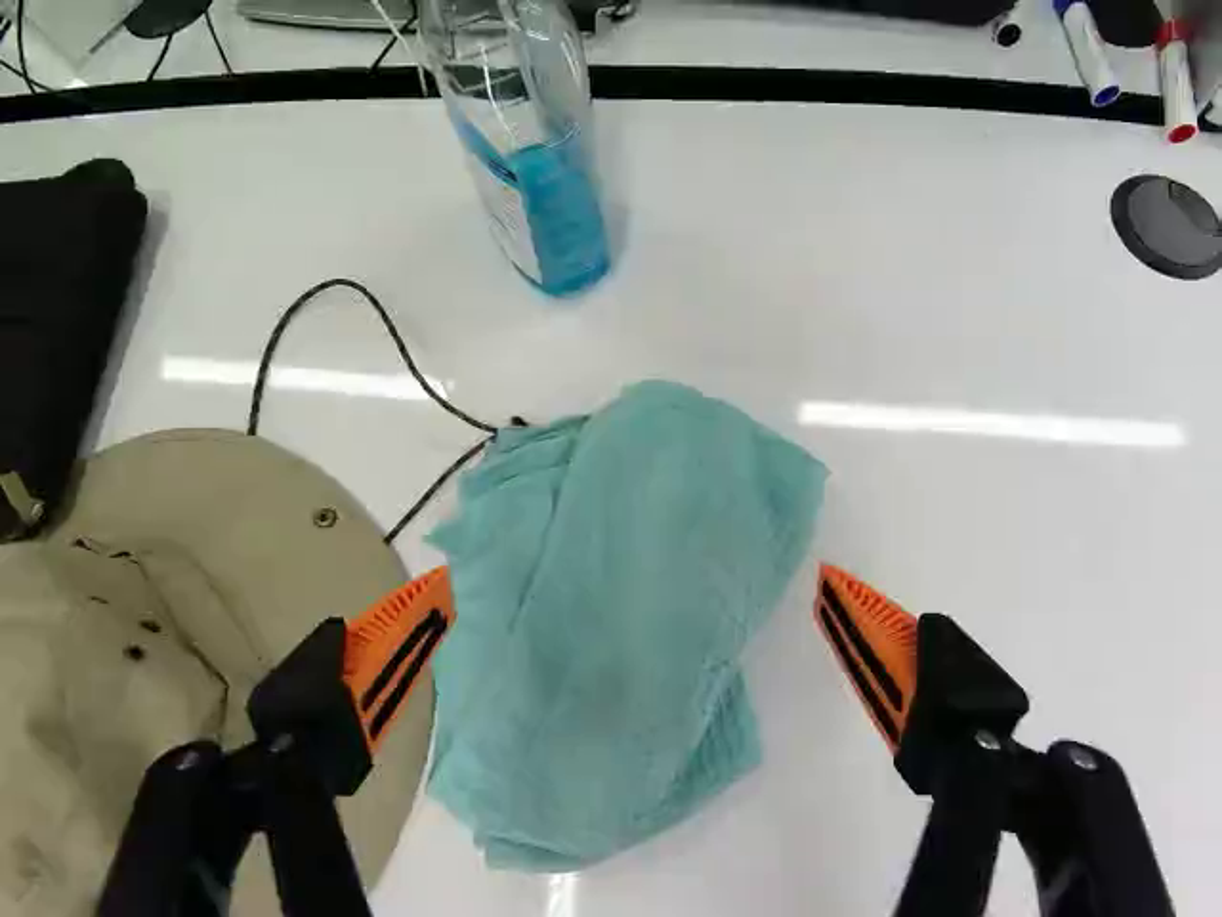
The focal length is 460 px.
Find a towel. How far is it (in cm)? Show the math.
Location: (613, 633)
Opposite edges: (539, 869), (659, 381)
Span in the image = sqrt((659 - 539)^2 + (869 - 381)^2) = 503 px
Real span: about 26.1 cm
Depth = focal length * real span / span in the image = 460 * 26.1 / 503 = 23.9 cm
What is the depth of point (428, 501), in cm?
27.9
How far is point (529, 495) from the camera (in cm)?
25.7
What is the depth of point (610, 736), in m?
0.220
